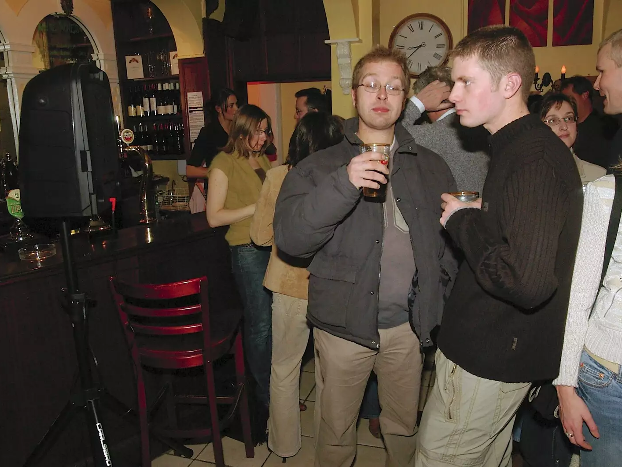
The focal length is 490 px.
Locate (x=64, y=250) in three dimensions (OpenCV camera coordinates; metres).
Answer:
(-0.97, 0.07, 1.95)

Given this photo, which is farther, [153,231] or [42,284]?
[153,231]

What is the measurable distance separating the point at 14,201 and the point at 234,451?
1696 millimetres

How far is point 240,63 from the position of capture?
6.26 m

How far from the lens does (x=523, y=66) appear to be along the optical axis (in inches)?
51.1

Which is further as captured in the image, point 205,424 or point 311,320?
point 205,424

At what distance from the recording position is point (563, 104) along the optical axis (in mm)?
2425

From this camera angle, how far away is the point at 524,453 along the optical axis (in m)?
1.93

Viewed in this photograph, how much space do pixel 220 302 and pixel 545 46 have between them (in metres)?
4.45

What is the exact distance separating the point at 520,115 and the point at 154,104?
6.34m

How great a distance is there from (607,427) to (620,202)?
594mm

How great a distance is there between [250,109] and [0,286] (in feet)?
4.75

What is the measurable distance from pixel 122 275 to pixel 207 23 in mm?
4306

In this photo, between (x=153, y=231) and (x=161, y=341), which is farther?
(x=153, y=231)

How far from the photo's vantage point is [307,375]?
338 cm

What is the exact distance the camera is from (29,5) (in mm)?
5955

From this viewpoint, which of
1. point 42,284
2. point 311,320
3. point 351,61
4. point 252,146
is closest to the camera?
point 311,320

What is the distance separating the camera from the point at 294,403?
2396 millimetres

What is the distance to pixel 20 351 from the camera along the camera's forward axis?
2152 millimetres

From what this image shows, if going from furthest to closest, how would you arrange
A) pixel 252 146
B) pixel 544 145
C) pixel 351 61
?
1. pixel 351 61
2. pixel 252 146
3. pixel 544 145

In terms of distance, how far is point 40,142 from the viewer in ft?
6.25

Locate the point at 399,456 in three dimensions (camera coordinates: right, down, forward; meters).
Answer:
(0.36, 0.91, 2.01)

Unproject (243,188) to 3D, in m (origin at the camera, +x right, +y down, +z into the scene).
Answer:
(-0.37, -0.24, 2.69)
